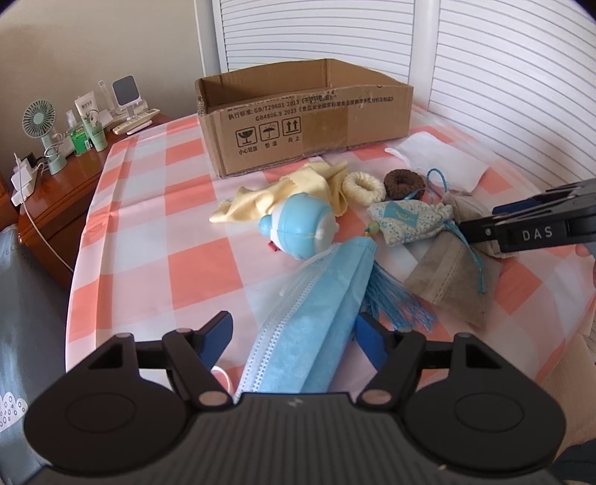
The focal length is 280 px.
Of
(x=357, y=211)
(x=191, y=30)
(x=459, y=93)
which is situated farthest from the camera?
(x=191, y=30)

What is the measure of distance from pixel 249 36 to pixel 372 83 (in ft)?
2.060

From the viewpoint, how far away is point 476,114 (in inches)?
15.52

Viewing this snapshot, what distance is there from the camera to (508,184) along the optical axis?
264 millimetres

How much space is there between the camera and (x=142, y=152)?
1.197 feet

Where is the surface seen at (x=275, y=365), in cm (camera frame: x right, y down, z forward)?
(-1.1, 6.1, 13.9)

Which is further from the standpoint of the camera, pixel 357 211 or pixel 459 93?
pixel 459 93

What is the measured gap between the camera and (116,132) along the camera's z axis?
552 millimetres

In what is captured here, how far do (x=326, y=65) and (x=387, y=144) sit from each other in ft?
0.838

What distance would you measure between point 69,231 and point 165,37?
2.419ft

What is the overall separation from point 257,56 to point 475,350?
95.7 centimetres

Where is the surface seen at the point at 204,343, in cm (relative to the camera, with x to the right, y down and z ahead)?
(-3.6, 3.7, 10.2)

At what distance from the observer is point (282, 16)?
572 mm

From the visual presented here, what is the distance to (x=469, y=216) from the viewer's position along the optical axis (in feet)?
0.682

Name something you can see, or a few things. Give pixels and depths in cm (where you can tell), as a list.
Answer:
- phone stand (125, 93): 54.0 cm
- plugged-in charger (21, 174)
- small desk fan (39, 123)
- face mask (320, 310): 15.4 cm
- remote (136, 121): 57.8 cm

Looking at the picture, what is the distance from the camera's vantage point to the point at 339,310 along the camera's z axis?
0.153m

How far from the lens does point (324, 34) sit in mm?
540

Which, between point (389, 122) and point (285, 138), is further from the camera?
point (389, 122)
